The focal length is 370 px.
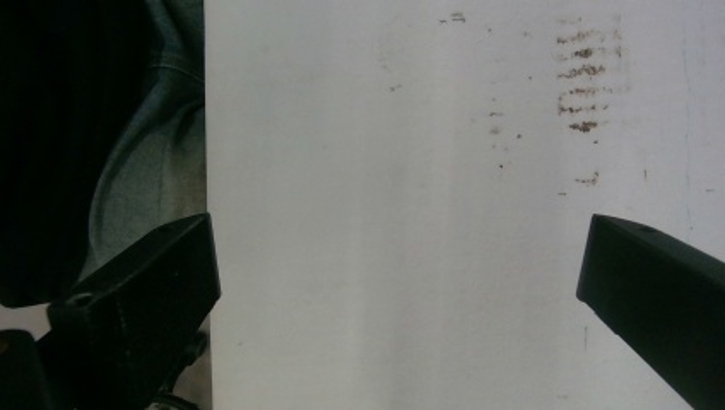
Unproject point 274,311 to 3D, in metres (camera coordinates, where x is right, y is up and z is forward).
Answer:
(-0.055, -0.068, 0.235)

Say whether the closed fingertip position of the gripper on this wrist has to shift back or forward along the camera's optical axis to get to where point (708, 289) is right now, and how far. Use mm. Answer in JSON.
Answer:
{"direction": "back", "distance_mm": 49}

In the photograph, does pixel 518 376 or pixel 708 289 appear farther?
pixel 518 376

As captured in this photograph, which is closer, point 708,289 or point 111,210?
point 708,289

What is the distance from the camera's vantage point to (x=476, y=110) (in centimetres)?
23.0

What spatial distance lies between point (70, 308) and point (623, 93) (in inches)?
11.01

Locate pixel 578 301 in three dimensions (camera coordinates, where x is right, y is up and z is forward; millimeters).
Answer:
(134, -60, 228)

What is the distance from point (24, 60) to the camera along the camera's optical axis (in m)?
0.258

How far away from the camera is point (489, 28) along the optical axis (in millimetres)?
230

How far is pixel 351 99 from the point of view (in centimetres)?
23.3

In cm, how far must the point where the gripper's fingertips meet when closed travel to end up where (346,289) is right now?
13.1

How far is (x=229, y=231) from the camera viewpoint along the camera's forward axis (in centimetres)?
23.6

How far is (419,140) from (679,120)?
0.521 feet

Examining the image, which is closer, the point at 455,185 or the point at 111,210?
the point at 455,185

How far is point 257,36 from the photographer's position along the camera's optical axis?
0.235 m

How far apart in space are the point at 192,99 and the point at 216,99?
14.0cm

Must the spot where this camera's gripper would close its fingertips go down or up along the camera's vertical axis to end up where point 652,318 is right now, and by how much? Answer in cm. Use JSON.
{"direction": "down", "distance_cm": 1.7}

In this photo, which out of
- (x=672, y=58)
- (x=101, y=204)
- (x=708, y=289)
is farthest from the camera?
(x=101, y=204)

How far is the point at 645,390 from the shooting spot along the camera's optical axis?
0.741 feet

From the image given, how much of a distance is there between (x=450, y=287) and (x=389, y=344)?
0.171 feet

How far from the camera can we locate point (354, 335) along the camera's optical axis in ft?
0.763

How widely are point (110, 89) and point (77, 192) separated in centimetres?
8.8

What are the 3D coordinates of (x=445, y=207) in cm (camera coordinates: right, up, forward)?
(5.2, -0.2, 23.1)

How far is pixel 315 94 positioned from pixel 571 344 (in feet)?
0.729

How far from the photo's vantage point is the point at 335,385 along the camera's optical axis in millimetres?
233

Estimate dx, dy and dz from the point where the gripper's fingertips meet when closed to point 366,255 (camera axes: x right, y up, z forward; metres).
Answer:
(-0.006, -0.025, 0.120)

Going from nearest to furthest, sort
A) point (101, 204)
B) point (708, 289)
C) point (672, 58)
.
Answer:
point (708, 289)
point (672, 58)
point (101, 204)
